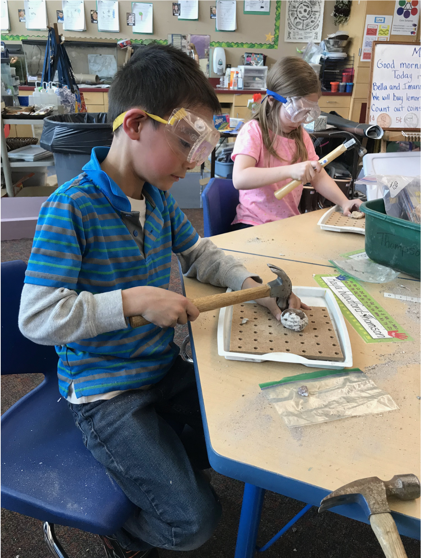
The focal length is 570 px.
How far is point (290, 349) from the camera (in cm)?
96.5
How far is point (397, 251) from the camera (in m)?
1.209
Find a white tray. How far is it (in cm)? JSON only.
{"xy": [288, 357], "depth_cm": 94.4}
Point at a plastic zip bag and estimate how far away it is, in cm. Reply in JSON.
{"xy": [326, 396], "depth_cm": 88.3}
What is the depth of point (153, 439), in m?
1.020
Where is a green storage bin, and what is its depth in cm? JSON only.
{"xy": [391, 239], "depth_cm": 121.2}
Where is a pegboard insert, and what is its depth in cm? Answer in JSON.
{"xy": [283, 337], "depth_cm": 100.1}
